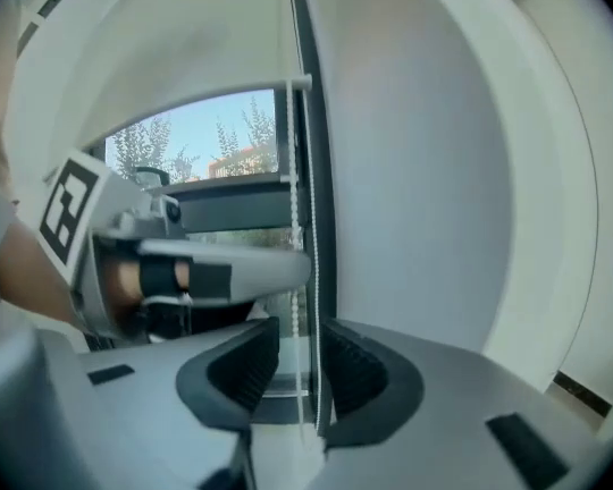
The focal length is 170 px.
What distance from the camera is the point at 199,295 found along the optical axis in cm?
7.9

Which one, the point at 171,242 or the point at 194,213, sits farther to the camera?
the point at 194,213

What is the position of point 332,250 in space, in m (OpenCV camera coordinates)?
(0.040, 0.008, 0.266)

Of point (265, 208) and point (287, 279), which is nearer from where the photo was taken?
point (287, 279)

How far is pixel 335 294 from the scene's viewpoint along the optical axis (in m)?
0.280

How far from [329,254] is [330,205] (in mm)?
75

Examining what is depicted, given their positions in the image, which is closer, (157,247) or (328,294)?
(157,247)

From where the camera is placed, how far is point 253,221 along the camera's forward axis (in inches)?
11.75

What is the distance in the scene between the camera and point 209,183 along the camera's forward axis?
26.8 cm

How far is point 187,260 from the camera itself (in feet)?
0.254

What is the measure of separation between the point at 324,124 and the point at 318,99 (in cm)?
4.8

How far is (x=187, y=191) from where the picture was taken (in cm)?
26.8

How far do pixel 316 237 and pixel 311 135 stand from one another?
0.158 meters

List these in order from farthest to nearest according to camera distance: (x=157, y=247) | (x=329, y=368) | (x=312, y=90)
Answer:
1. (x=312, y=90)
2. (x=329, y=368)
3. (x=157, y=247)

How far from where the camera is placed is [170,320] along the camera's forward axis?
0.359 feet

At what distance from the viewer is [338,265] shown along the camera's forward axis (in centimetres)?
27.0

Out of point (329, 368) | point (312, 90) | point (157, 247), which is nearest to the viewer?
point (157, 247)

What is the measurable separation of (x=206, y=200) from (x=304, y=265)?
0.270 metres

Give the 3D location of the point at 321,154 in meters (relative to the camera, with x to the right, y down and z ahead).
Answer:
(0.024, -0.136, 0.239)

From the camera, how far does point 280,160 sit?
0.884 feet

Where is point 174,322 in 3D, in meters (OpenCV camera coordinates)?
(-0.105, 0.064, 0.110)

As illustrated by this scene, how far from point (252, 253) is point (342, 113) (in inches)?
8.53
